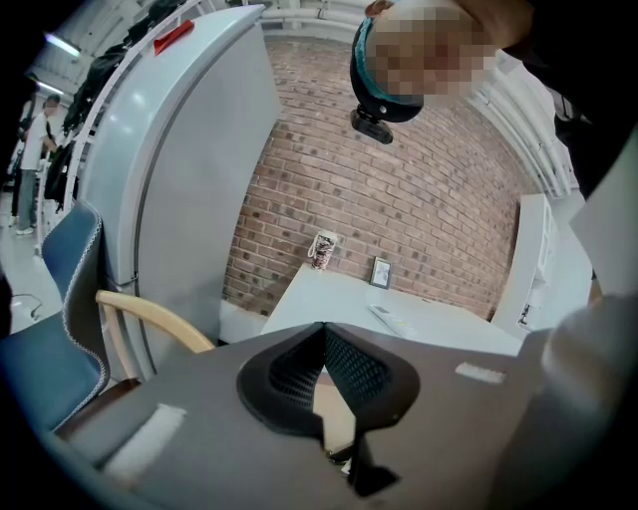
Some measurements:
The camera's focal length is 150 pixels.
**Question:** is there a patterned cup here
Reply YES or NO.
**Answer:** YES

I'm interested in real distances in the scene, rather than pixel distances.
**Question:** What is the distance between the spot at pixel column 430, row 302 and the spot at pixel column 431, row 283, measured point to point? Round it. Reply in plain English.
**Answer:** Straight-line distance, the spot at pixel column 430, row 302 to the spot at pixel column 431, row 283: 0.13 m.

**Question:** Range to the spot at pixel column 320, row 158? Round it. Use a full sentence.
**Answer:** Seen from the camera, the spot at pixel column 320, row 158 lies at a depth of 0.69 m.

